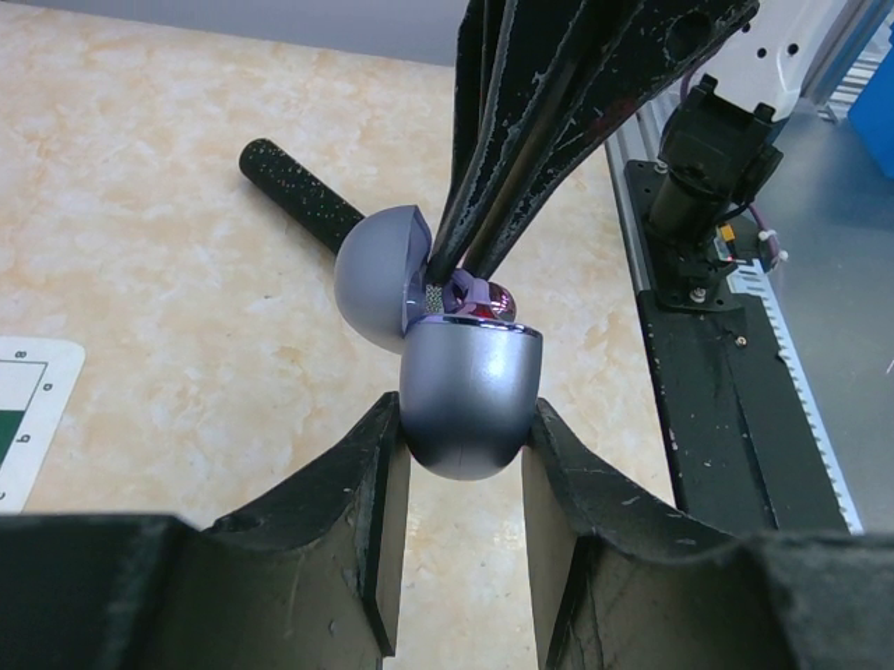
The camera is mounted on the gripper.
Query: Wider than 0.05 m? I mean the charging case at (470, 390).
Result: No.
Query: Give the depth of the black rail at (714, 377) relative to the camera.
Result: I'd say 47.9 cm.
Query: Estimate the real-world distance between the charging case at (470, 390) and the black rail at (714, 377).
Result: Estimated: 42.4 cm.
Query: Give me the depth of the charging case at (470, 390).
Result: Maybe 10.6 cm.
